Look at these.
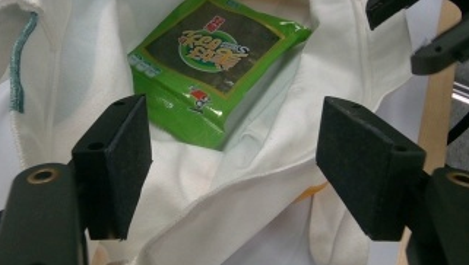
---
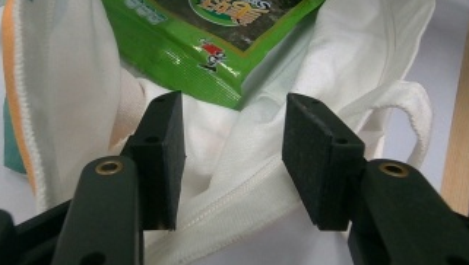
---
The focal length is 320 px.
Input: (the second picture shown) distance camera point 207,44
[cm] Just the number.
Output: 19.3
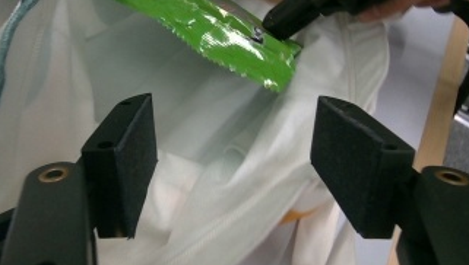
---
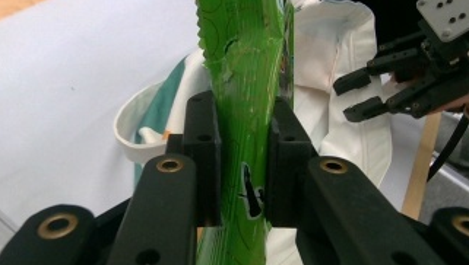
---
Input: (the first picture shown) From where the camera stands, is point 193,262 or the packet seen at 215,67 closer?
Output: point 193,262
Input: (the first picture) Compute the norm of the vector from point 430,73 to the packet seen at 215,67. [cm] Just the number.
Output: 14.2
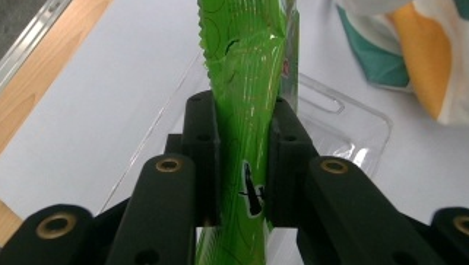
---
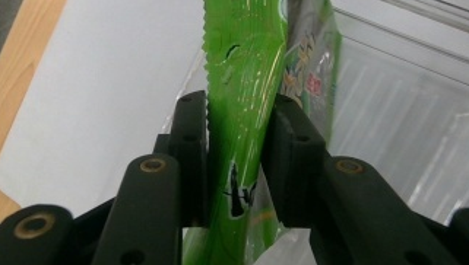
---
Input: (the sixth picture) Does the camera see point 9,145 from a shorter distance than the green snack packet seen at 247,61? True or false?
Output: False.
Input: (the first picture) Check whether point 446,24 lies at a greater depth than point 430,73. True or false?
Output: True.
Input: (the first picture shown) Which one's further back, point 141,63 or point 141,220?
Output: point 141,63
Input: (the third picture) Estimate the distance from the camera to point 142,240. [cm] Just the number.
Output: 15.1
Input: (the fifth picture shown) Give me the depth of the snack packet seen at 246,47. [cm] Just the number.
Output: 9.8
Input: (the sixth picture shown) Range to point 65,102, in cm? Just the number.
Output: 24.2
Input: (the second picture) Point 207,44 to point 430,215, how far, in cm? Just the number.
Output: 15.8
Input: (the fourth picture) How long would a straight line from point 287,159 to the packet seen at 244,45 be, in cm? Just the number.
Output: 3.8
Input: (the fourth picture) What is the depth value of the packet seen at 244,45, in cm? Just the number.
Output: 9.9
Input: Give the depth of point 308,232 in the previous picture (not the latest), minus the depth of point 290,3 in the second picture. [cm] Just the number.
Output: -15.0
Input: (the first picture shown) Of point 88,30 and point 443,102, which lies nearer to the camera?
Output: point 88,30
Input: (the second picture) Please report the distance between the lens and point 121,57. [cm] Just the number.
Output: 20.1
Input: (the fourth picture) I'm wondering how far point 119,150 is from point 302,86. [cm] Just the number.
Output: 25.2
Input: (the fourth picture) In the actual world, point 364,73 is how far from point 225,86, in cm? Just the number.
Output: 30.5
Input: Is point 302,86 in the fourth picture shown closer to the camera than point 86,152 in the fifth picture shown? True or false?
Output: False.
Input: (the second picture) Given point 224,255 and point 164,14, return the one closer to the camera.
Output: point 224,255
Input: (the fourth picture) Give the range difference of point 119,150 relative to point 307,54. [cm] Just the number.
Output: -9.7
